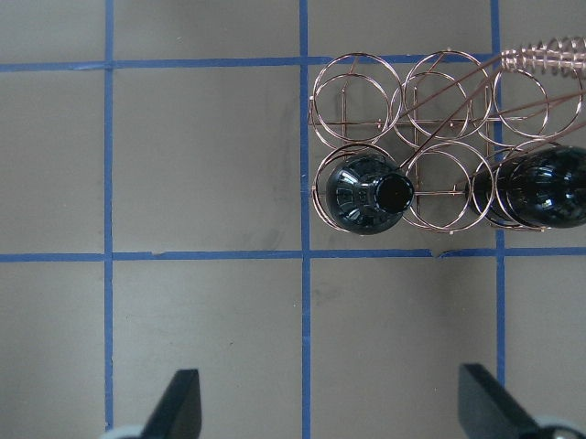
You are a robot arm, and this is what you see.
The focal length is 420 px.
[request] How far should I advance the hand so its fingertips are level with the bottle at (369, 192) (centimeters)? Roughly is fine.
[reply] It's 13 cm.
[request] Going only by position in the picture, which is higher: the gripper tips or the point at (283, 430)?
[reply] In the picture, the gripper tips appear higher than the point at (283, 430).
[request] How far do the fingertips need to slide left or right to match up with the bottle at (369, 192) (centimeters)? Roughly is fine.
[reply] From here, 4 cm to the right.
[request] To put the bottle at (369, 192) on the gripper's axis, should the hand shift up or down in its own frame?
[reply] It's up in the gripper's frame.
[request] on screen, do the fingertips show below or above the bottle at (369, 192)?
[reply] In the picture, the fingertips are below the bottle at (369, 192).
